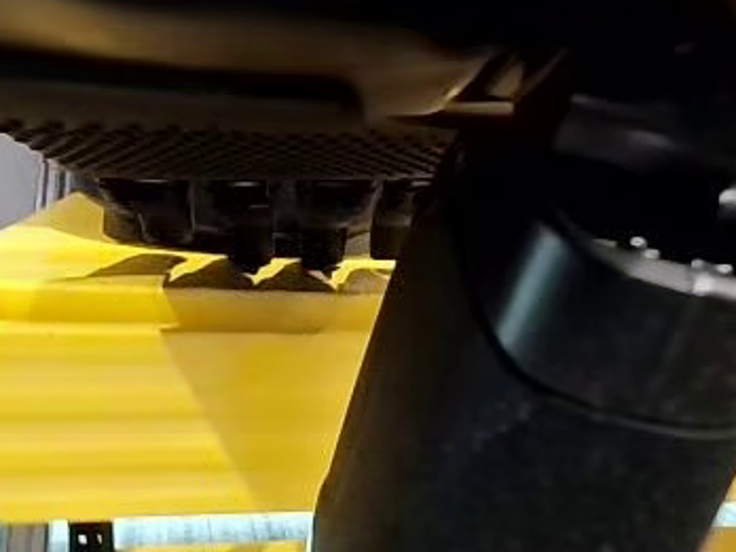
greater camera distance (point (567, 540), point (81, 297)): Point (81, 297)
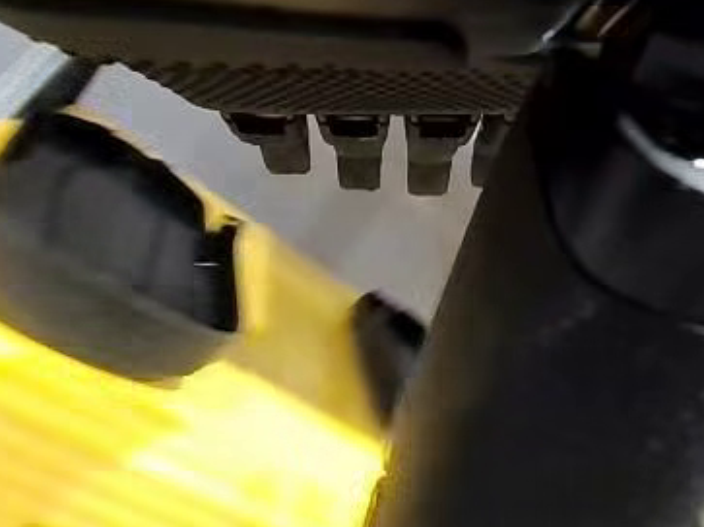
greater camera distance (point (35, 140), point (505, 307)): Point (35, 140)
